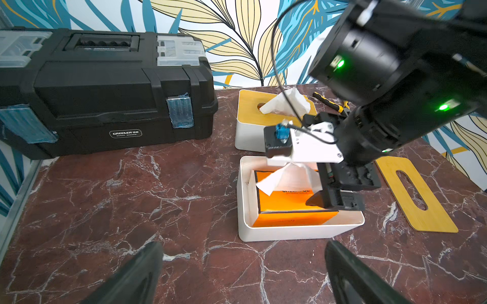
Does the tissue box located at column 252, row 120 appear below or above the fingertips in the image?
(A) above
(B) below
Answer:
(A) above
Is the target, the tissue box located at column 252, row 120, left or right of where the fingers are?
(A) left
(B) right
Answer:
(B) right
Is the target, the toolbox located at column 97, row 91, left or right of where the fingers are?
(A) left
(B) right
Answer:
(A) left
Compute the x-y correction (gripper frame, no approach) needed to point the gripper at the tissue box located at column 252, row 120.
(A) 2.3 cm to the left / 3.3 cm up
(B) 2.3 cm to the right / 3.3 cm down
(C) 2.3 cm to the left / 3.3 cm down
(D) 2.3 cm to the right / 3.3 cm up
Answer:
(B) 2.3 cm to the right / 3.3 cm down
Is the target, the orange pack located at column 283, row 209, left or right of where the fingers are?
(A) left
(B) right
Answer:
(B) right
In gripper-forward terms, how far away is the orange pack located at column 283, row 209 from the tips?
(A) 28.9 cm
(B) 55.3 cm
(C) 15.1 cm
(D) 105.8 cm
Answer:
(C) 15.1 cm
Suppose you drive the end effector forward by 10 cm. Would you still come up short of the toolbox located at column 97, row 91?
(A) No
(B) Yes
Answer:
(B) Yes
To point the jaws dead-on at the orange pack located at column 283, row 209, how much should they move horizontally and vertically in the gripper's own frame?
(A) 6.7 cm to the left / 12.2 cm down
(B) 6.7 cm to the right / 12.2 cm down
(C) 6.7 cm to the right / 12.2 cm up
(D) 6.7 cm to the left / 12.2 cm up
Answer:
(B) 6.7 cm to the right / 12.2 cm down
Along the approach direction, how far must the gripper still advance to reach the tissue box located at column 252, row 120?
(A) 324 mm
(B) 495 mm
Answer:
(A) 324 mm
